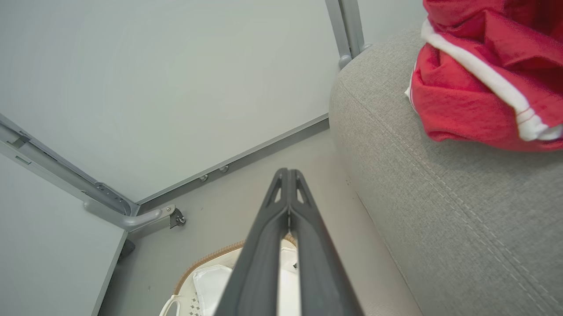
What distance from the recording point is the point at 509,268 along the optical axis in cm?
13.7

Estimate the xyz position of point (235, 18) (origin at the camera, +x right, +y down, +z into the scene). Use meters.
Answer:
(-0.114, -0.351, 0.534)

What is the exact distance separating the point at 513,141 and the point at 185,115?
71.9 cm

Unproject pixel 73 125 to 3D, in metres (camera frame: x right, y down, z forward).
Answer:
(-0.637, -0.098, 0.636)

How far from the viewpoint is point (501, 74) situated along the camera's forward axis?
0.423 feet

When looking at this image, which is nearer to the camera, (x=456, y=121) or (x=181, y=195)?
(x=456, y=121)

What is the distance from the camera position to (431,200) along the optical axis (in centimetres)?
19.4

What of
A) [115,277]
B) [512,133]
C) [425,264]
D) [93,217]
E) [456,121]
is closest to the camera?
[512,133]

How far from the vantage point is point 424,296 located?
0.761 feet

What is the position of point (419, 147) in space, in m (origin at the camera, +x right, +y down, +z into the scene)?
(0.139, -0.010, 0.216)

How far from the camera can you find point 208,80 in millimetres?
621

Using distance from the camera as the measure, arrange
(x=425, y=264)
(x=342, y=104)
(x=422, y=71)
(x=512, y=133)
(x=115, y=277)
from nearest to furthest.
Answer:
(x=512, y=133)
(x=422, y=71)
(x=425, y=264)
(x=342, y=104)
(x=115, y=277)

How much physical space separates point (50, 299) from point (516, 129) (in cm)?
90.5

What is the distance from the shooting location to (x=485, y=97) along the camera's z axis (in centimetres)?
13.7

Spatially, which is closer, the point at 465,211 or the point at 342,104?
the point at 465,211

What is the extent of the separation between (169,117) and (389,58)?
0.627 metres

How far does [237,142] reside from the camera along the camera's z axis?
77.3 cm

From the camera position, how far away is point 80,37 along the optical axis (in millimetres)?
499

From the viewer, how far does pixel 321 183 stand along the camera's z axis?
65.4 cm

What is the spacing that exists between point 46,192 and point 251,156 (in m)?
0.643

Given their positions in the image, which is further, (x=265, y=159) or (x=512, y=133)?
(x=265, y=159)

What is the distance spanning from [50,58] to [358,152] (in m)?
0.766

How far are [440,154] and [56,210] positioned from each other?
909 mm
